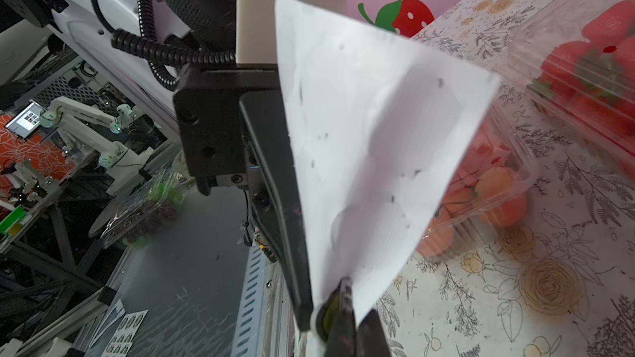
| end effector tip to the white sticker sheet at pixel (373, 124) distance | 63 millimetres |
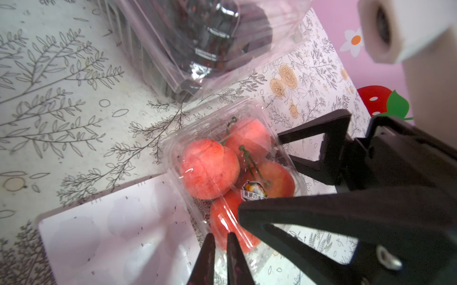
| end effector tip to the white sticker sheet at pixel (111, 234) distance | 66 millimetres |
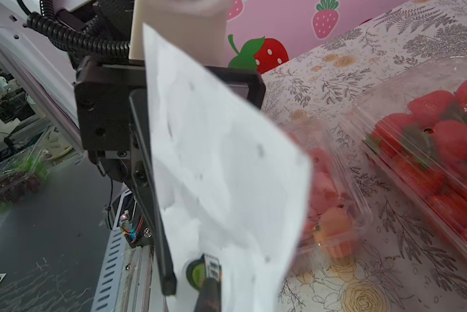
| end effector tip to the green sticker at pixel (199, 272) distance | 16 millimetres |
